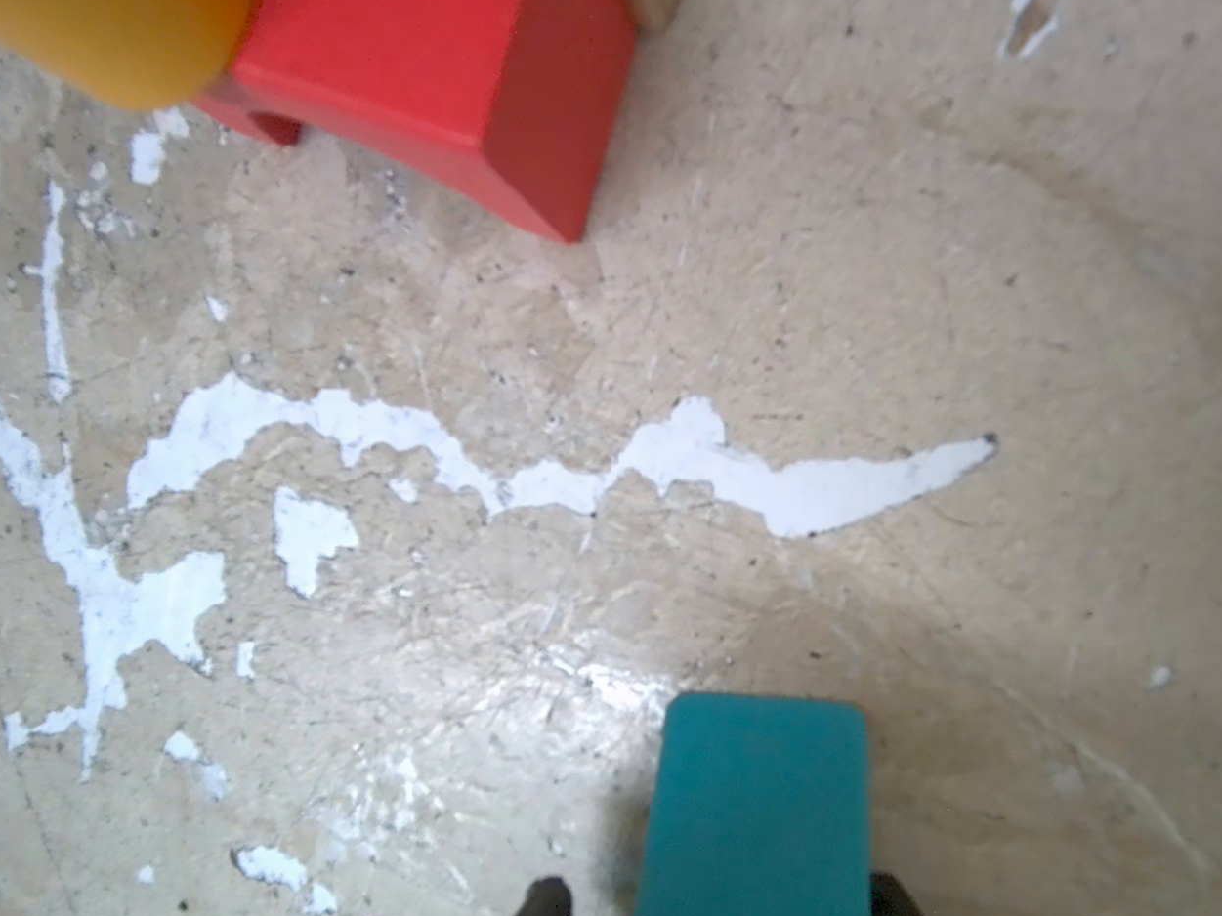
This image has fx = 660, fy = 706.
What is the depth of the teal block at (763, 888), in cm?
8.1
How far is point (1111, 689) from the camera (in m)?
0.091
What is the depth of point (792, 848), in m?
0.084
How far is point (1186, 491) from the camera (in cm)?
8.8
